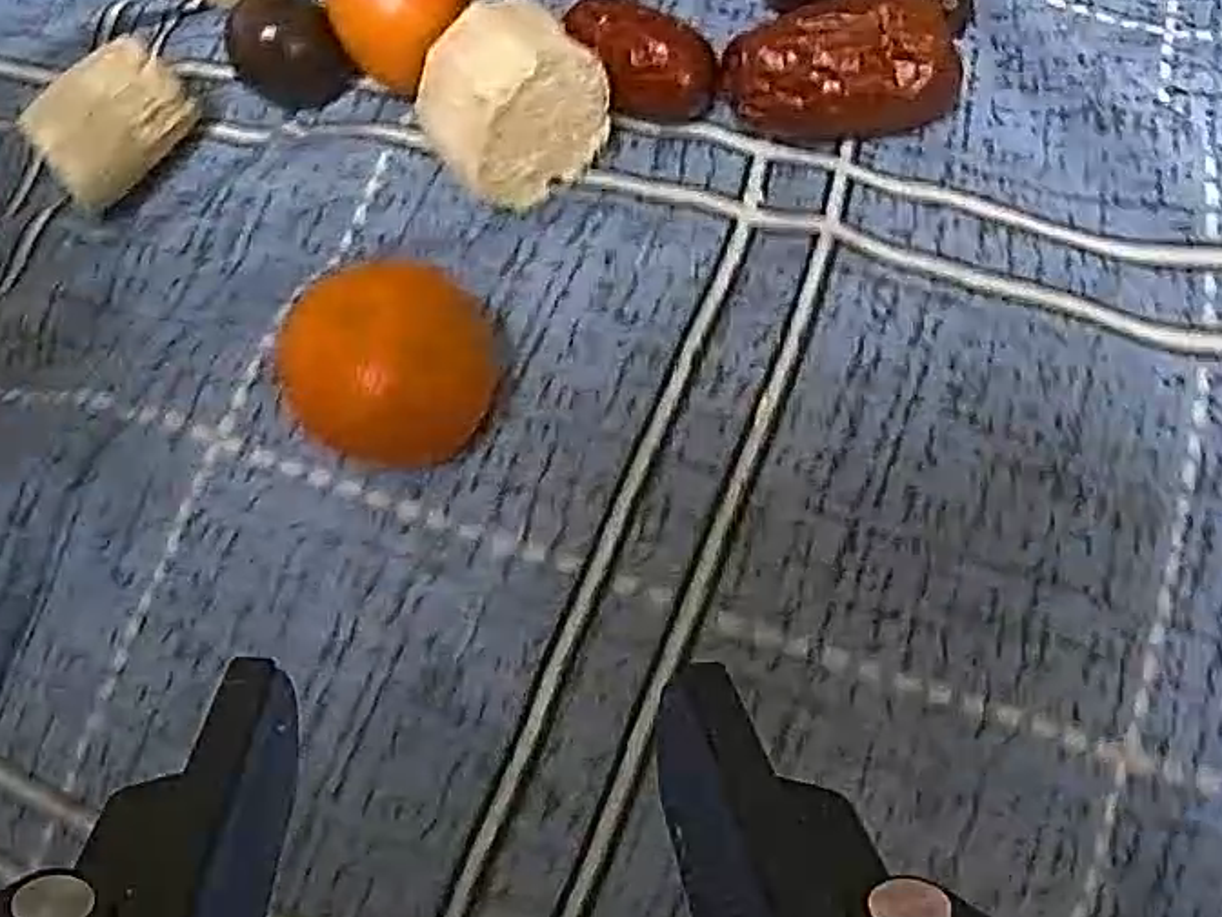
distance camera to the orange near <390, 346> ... 16.8 cm
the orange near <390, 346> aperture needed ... 3.6 cm
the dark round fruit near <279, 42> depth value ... 21.1 cm
